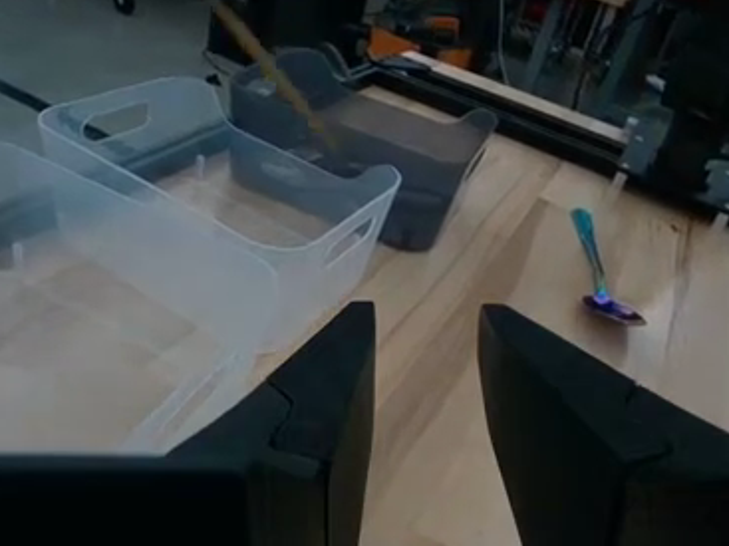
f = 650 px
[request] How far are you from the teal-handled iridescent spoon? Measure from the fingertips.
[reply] about 388 millimeters
